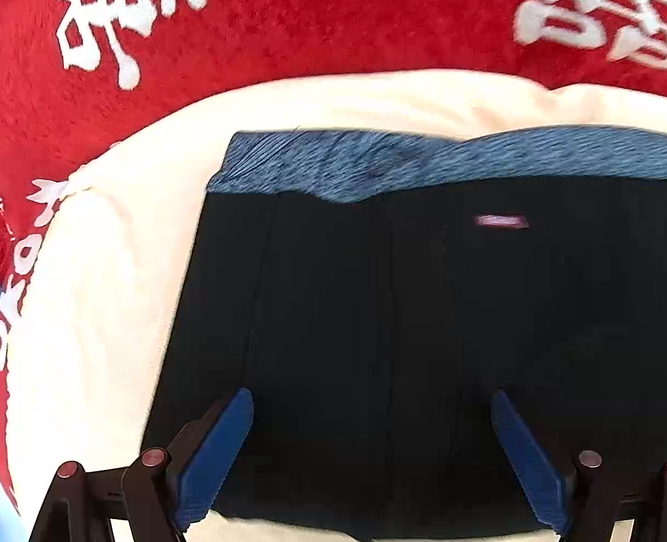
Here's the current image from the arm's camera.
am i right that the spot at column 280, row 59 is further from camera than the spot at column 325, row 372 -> Yes
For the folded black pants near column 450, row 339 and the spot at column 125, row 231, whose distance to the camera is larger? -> The spot at column 125, row 231
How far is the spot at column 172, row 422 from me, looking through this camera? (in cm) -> 12.6cm
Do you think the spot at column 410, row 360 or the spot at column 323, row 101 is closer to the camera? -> The spot at column 410, row 360
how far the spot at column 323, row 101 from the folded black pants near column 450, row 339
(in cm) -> 19.3cm
